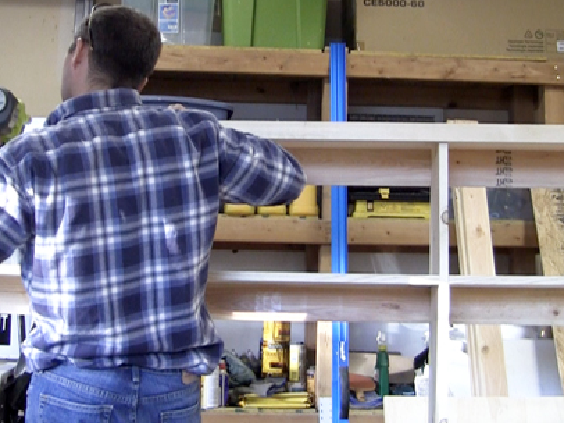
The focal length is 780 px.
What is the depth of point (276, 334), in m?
3.045
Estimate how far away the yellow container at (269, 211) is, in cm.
283.8
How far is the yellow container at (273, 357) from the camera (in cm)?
300.8
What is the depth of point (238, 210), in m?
2.805
